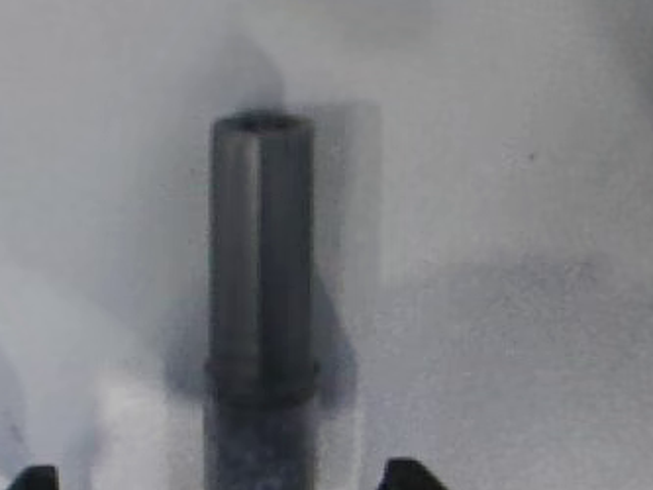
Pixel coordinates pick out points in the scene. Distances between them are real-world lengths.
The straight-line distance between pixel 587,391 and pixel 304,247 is five centimetres.
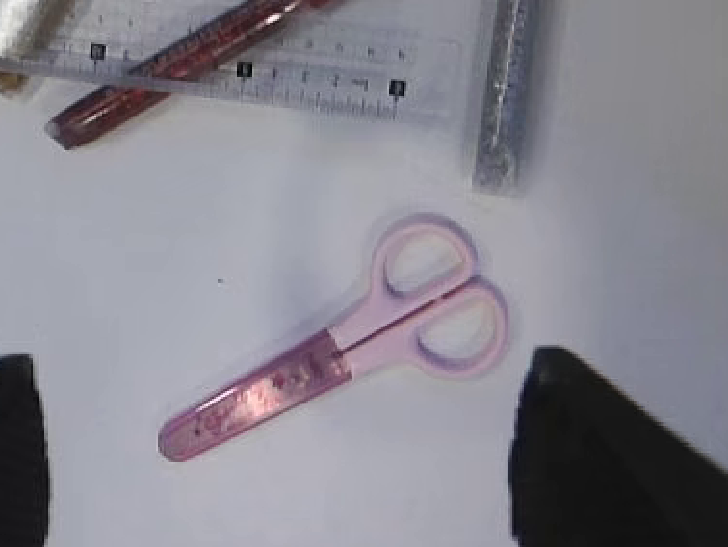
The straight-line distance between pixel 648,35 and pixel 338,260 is twelve centimetres.
